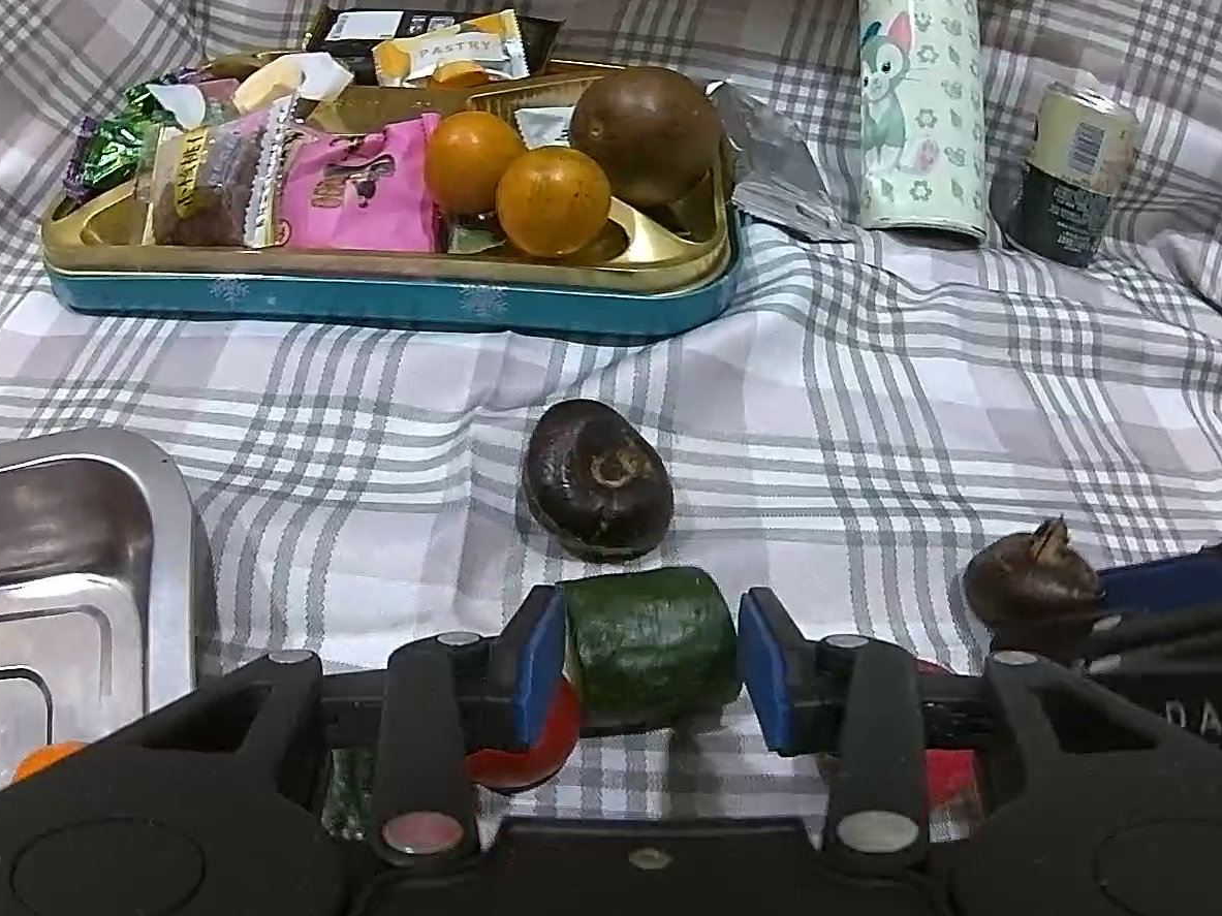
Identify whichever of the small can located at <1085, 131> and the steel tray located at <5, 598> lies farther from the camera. the small can
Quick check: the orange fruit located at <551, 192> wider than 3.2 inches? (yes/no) no
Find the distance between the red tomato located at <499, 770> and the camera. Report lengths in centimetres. 14.7 centimetres
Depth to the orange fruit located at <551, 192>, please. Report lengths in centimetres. 23.8 centimetres
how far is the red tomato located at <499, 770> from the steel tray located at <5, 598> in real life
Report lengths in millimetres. 166 millimetres
